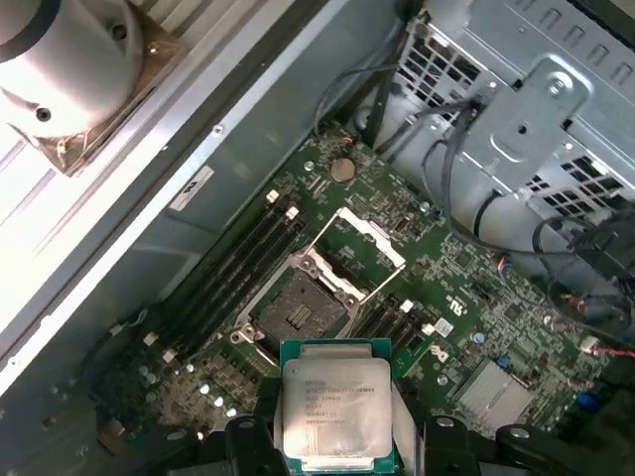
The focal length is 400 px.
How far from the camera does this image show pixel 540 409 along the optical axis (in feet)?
1.023

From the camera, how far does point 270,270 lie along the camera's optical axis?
32.2 cm

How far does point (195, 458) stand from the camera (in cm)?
10.2

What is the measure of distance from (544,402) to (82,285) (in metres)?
0.337

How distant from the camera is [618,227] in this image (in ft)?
0.814

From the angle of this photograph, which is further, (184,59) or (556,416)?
(184,59)

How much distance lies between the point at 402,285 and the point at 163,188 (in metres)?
0.208

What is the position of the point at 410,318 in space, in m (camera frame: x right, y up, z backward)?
(0.075, -0.060, -0.309)

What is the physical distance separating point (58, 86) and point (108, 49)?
49 mm

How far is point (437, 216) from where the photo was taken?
1.015 ft

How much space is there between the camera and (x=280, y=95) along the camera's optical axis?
8.90 inches

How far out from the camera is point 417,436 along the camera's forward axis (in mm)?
112

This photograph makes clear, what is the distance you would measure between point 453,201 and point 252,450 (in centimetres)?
28.8

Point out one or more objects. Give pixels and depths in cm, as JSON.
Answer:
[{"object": "cpu cover", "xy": [381, 239], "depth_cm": 32.2}]

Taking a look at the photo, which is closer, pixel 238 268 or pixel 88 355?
pixel 88 355

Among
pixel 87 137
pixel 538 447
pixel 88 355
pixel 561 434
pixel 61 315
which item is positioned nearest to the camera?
pixel 538 447

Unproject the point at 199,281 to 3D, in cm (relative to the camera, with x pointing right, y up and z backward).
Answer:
(-9.4, -3.2, -32.3)

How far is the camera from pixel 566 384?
313 mm
